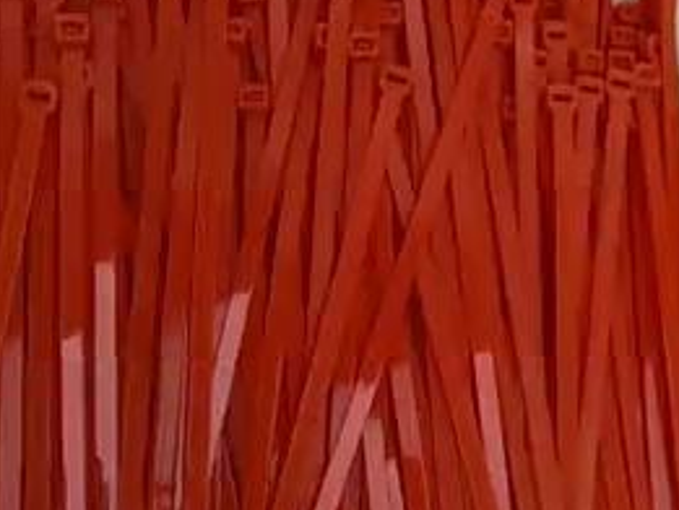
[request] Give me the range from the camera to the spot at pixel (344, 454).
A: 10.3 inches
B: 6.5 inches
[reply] A: 10.3 inches
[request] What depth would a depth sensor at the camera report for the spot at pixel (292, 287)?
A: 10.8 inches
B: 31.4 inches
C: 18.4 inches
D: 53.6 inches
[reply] A: 10.8 inches
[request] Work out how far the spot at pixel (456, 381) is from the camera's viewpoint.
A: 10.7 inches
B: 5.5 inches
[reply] A: 10.7 inches
